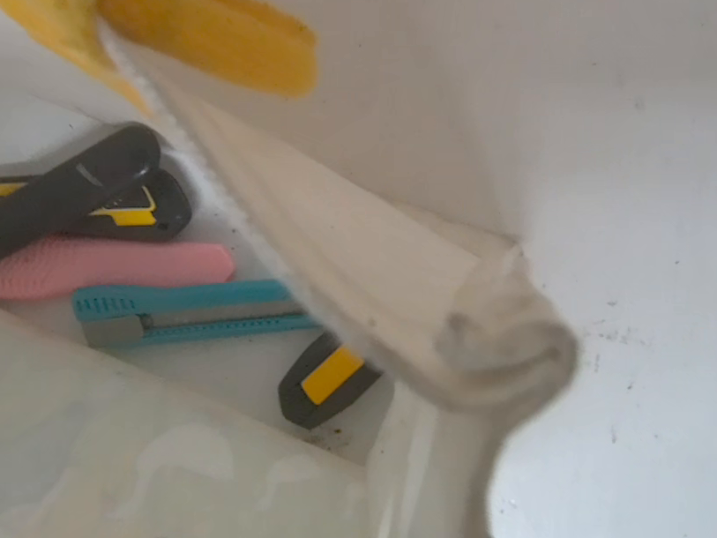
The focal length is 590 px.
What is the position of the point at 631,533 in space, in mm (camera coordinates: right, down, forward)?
(121, 110, 286)

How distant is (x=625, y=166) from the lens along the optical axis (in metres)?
0.288

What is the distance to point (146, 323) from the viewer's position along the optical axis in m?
0.310

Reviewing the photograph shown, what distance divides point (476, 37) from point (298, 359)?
0.569ft

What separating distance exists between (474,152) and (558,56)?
58mm

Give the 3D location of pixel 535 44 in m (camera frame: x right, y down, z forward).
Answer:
(0.084, -0.102, 0.293)

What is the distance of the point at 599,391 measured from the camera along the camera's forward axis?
288mm

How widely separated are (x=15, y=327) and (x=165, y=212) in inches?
4.11

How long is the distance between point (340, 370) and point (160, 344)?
0.322ft

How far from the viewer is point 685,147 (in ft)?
0.935

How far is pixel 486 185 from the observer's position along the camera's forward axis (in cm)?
29.4

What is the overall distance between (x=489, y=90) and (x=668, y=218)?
9.8 centimetres

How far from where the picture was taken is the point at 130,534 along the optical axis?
23.7cm

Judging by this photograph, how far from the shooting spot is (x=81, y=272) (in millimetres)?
313

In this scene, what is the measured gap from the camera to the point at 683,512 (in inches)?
11.18

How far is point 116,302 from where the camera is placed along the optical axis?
0.307 metres

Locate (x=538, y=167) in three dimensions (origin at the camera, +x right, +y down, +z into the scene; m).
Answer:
(0.084, -0.046, 0.292)
